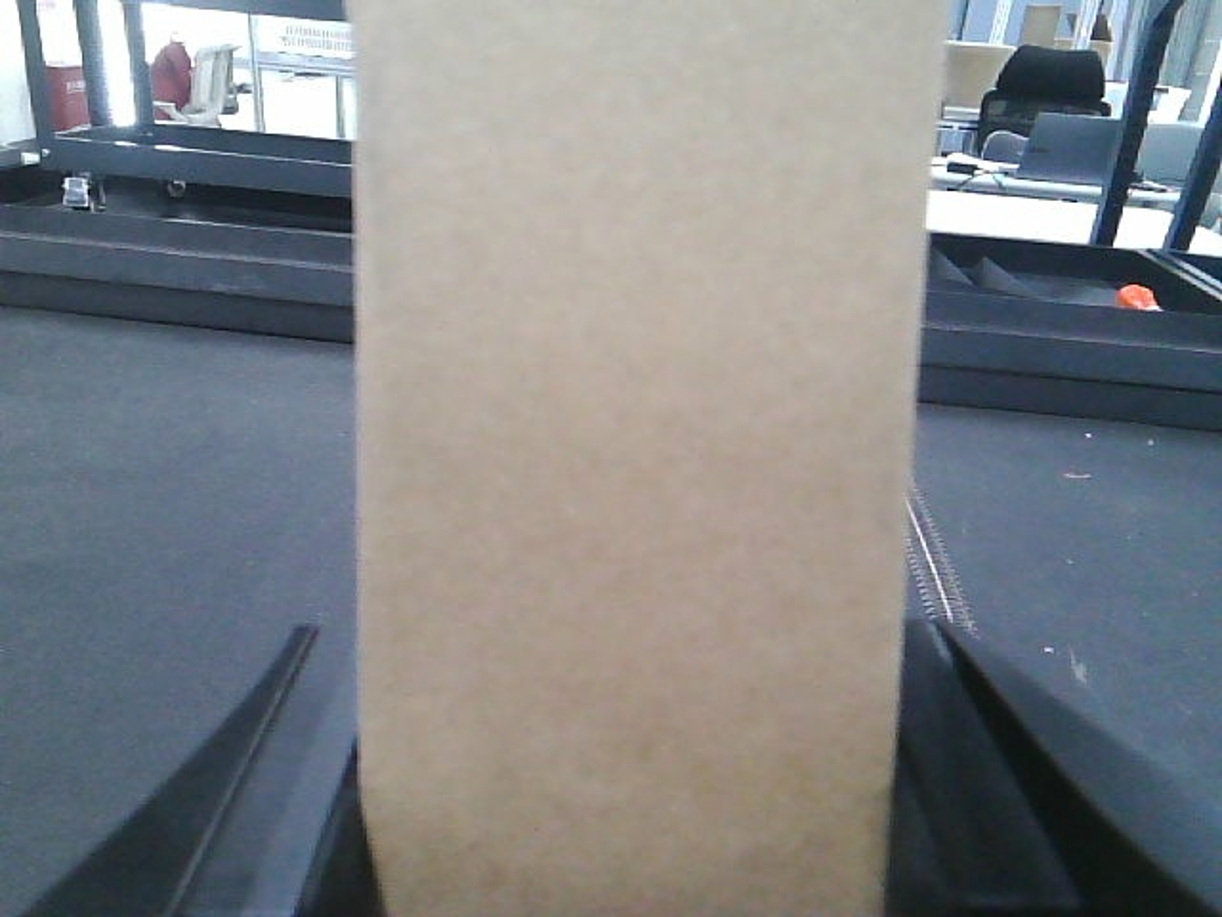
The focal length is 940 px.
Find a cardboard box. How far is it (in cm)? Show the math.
Location: (631, 478)
Edge pixels: (358, 458), (911, 458)
Span in pixels = 911 - 358 = 553 px
Physical span ≈ 5.0 cm
Distance from the camera = focal length * physical span / span in pixels = 940 * 5.0 / 553 = 8.5 cm
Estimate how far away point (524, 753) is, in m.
0.089
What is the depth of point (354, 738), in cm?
9.0
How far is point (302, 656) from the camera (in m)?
0.097
